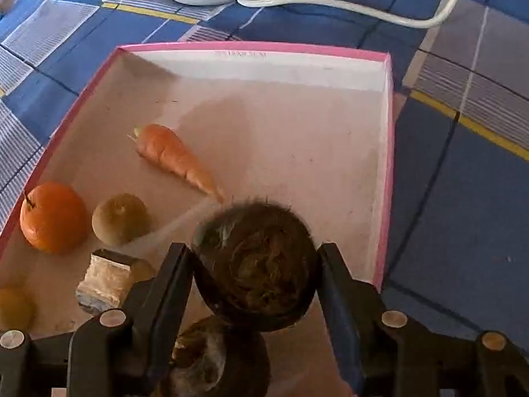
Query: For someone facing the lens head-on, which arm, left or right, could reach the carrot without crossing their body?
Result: right
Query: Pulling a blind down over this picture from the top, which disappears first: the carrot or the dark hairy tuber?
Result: the carrot
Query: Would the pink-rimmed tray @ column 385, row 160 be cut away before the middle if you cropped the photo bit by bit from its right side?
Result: yes
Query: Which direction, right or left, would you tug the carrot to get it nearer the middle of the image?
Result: right
